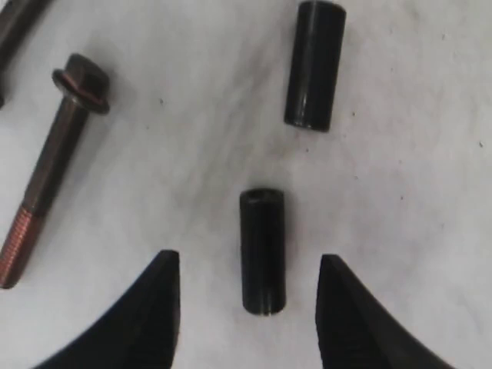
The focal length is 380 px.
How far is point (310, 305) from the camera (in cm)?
15.5
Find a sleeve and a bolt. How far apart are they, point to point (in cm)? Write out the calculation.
Sleeve: at (261, 249), depth ≈ 13.9 cm
Bolt: at (54, 164), depth ≈ 13.3 cm
Offset in the image plane ≈ 7.9 cm
Depth offset = 13.9 - 13.3 = 0.6 cm
Distance = √(offset in the image plane² + depth offset²) = √(7.9² + 0.6²) = 7.9 cm
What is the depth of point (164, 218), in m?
0.15
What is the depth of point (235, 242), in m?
0.15
